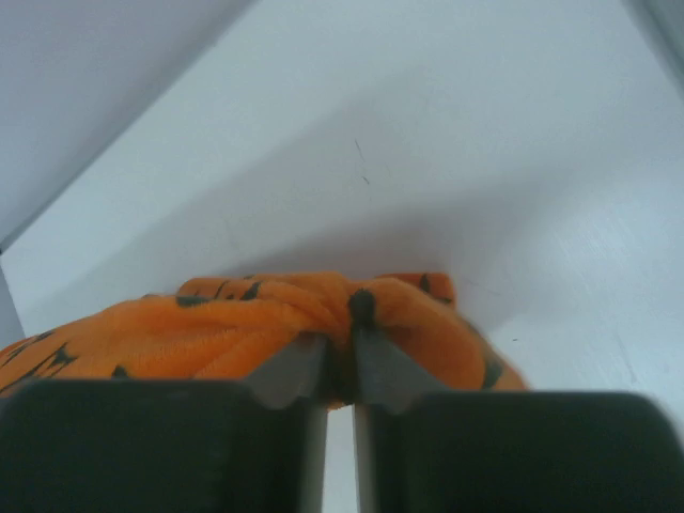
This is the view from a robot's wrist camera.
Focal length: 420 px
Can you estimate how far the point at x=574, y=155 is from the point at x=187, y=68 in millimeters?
499
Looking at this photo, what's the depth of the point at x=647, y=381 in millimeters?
378
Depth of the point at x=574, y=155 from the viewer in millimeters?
380
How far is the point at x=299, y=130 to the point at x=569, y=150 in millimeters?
294
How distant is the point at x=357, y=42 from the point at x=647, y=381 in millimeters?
448
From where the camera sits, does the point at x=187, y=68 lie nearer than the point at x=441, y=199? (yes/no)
No.
